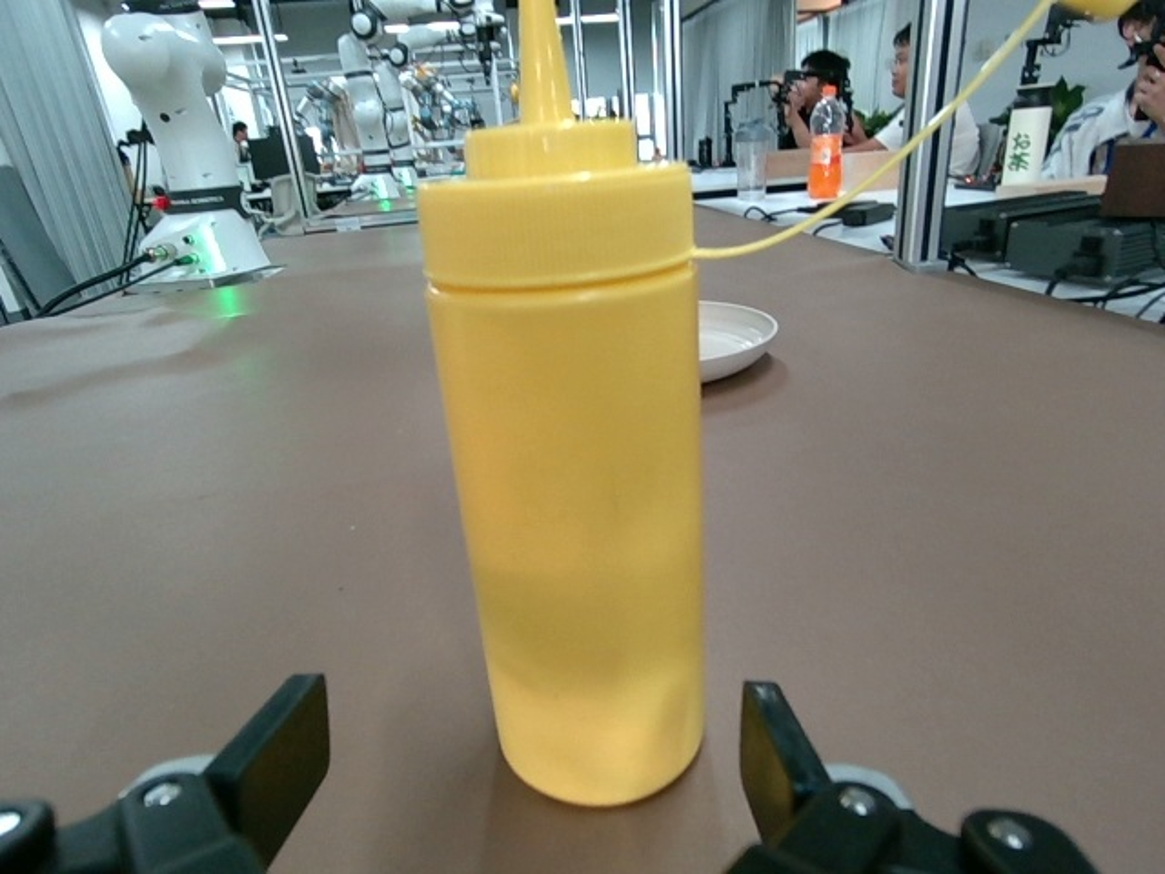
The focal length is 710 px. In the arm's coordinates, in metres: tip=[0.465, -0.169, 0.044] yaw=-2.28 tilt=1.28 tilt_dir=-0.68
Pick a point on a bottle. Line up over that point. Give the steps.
Bottle: pixel (559, 299)
Spot straight below the gripper: (564, 845)
Gap right in the picture ~ 0.015 m
Gap up in the picture ~ 0.007 m
Picture right, in the arm's axes = (cos(yaw), sin(yaw)) = (cos(-2.28), sin(-2.28)) = (-0.651, -0.759)
Picture up, in the arm's axes = (-sin(yaw), cos(yaw)) = (0.759, -0.651)
Move = gap right * picture right + gap up * picture up = 0.015 * (-0.651, -0.759) + 0.007 * (0.759, -0.651) = (-0.004, -0.016) m
Goal = tip + move = (0.465, -0.169) + (-0.004, -0.016) = (0.461, -0.185) m
Distance to move = sqrt((-0.004)**2 + (-0.016)**2) = 0.016 m
Lined up before the move (within 0.02 m)? 0.016 < 0.02, so yes
